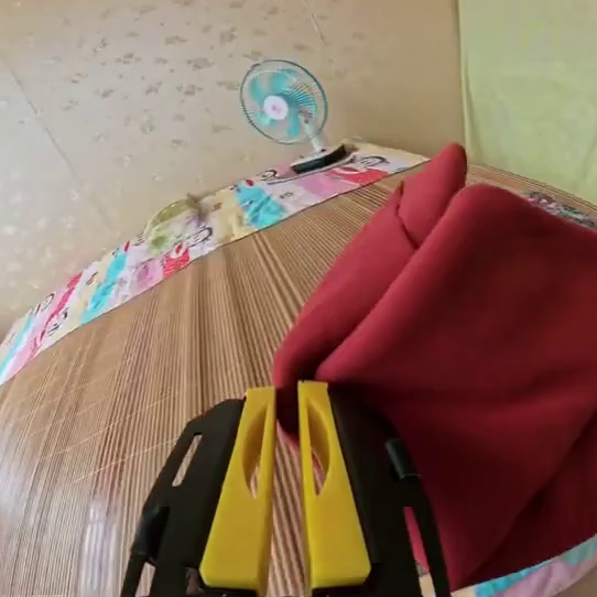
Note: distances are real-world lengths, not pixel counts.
Euclidean the spot at (288, 303)–the spot at (208, 196)	129 centimetres
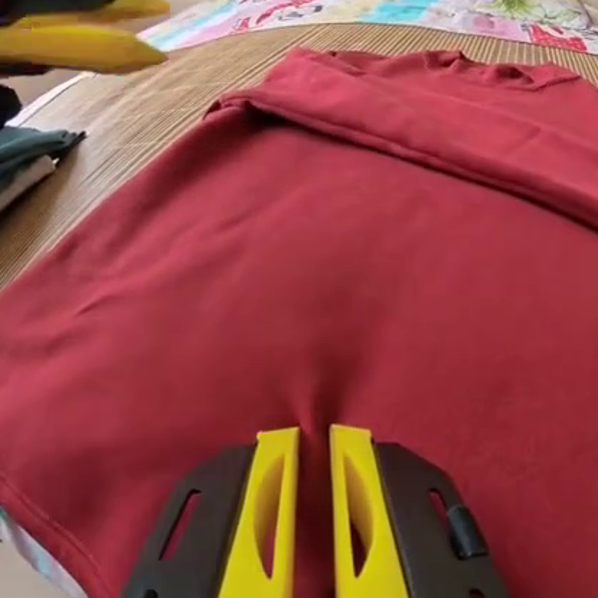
Euclidean the spot at (5, 147)–the spot at (149, 137)	20 centimetres
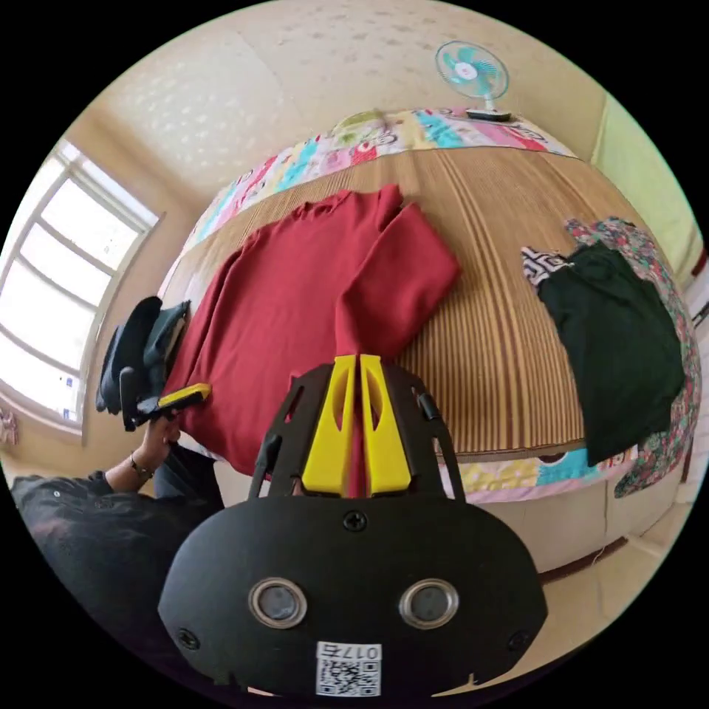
Euclidean the spot at (176, 314)–the spot at (430, 281)	88 centimetres
